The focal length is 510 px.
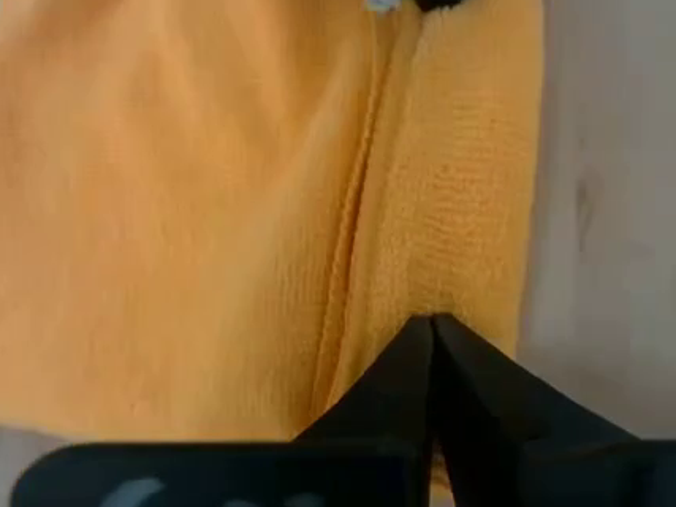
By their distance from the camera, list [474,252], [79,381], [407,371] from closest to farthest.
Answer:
1. [407,371]
2. [474,252]
3. [79,381]

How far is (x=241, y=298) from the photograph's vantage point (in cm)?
11.6

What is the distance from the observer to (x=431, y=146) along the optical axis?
110mm

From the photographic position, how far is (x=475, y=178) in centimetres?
10.6

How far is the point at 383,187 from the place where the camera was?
112mm

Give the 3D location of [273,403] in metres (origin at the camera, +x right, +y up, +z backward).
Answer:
(-0.013, -0.032, -0.110)

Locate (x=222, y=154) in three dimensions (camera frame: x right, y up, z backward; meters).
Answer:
(-0.028, 0.025, -0.131)

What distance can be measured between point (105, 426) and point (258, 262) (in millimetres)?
55

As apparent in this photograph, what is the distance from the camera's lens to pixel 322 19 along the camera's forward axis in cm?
12.6

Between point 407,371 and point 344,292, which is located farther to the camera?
point 344,292

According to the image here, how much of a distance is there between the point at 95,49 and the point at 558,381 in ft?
0.489

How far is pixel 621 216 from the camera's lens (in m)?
0.092

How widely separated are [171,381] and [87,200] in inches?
2.19

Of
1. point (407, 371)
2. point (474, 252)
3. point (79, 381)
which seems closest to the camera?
point (407, 371)

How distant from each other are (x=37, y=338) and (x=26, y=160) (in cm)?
5.0

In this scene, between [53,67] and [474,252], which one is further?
[53,67]

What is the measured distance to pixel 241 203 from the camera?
0.416 ft

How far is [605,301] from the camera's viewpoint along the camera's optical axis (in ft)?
0.298

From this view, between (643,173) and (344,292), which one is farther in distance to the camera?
(344,292)

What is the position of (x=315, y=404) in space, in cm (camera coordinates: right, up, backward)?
(-0.4, -3.2, -11.0)

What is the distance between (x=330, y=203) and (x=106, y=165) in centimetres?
6.8

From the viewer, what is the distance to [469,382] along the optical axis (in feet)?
0.245

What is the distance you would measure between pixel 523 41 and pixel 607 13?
17 millimetres
